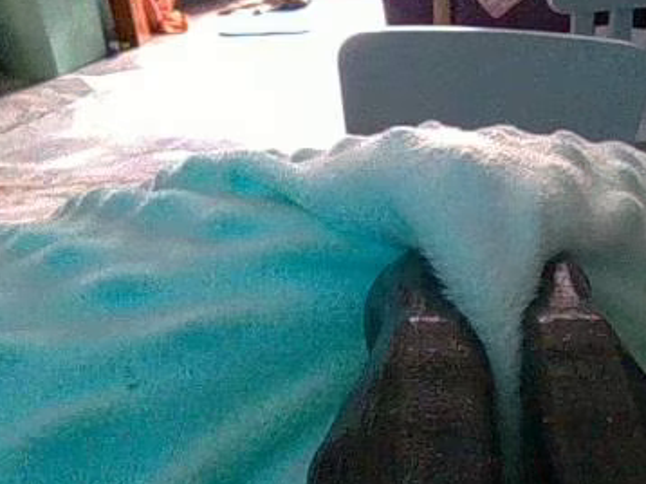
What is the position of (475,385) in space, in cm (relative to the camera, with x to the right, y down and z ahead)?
(1.4, 1.3, 6.6)

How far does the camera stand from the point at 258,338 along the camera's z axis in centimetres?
10.6

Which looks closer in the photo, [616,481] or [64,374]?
[616,481]

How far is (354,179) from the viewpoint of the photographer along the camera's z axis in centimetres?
11.2

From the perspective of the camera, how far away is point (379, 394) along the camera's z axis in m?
0.067

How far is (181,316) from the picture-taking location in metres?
0.110

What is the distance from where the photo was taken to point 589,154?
13.8 centimetres

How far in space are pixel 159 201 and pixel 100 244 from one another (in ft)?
0.045

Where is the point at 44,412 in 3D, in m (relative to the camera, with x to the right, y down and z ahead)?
(-0.035, 0.022, 0.101)

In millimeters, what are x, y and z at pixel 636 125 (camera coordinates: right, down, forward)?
(347, -129, 786)

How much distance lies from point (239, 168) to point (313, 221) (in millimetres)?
27

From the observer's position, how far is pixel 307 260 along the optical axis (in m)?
0.114

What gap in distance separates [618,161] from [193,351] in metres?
0.087

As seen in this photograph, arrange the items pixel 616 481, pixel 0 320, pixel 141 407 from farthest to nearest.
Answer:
pixel 0 320, pixel 141 407, pixel 616 481

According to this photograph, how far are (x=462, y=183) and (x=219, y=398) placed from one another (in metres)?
0.042

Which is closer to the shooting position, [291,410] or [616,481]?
[616,481]

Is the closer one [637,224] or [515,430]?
[515,430]

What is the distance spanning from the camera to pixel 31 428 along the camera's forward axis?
9.9cm

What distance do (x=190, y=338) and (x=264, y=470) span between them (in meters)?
0.022

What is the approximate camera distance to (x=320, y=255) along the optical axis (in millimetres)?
114

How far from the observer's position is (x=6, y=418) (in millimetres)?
101

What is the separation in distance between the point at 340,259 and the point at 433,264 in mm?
28

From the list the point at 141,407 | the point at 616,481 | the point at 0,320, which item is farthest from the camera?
the point at 0,320
